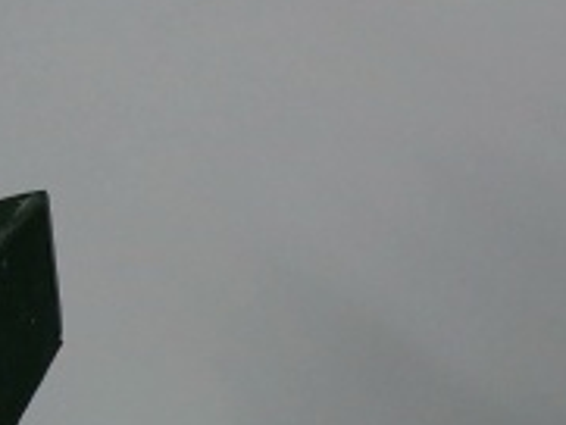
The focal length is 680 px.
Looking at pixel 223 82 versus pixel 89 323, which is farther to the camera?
pixel 223 82

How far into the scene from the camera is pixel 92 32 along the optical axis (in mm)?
320

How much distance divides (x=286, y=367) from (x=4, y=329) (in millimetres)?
135

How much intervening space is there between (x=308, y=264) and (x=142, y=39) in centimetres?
14.9

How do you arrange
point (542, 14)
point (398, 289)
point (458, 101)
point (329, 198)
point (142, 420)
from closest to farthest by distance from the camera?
point (142, 420), point (398, 289), point (329, 198), point (458, 101), point (542, 14)

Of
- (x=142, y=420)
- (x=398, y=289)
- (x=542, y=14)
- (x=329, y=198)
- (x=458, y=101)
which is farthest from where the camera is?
(x=542, y=14)

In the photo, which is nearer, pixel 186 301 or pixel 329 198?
pixel 186 301

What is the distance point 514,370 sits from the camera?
0.20 meters

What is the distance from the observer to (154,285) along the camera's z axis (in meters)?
0.23

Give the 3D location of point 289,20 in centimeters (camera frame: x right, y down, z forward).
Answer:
(0.3, -9.0, 31.3)

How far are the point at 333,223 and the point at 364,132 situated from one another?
0.05 m

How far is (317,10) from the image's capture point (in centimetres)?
31.6

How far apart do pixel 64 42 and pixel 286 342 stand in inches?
7.50

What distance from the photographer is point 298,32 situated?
307 mm

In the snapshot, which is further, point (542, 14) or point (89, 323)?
point (542, 14)

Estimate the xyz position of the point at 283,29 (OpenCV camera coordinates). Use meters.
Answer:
(0.000, -0.084, 0.309)

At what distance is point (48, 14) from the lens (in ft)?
1.09

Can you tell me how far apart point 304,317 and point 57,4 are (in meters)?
0.22

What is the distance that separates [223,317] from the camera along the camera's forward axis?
21.9cm

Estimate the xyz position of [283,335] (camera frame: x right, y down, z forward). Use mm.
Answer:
(0, 38, 214)

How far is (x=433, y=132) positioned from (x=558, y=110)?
0.05m

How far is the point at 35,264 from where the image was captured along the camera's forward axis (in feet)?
0.29

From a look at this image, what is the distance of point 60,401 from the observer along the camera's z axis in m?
0.20
